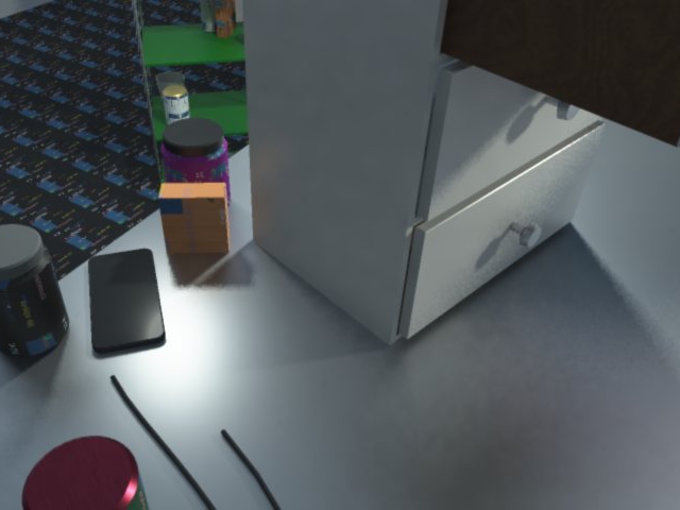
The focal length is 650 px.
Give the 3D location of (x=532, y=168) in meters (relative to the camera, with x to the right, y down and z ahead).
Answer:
(0.197, -0.088, 0.677)

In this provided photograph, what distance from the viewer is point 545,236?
0.806m

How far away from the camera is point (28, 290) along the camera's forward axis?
1.927 ft

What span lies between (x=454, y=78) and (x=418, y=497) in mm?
339

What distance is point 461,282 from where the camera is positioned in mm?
695

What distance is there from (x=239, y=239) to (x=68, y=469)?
409mm

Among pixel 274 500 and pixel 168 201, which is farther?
pixel 168 201

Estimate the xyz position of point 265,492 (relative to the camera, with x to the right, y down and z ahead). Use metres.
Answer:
(-0.062, 0.196, 0.537)

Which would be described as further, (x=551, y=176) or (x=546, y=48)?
(x=551, y=176)

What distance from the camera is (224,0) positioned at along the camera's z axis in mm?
1900

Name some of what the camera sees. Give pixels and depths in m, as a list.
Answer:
- box [194, 218]: 0.739 m
- phone [124, 301]: 0.693 m
- jar [196, 153]: 0.757 m

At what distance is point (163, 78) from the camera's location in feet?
6.903

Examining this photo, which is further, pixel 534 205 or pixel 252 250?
pixel 252 250

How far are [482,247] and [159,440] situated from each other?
14.62 inches

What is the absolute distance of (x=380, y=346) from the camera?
2.211 ft

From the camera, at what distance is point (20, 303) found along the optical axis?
0.589 meters

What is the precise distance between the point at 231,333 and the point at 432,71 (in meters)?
0.341

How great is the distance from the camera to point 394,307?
64.2cm
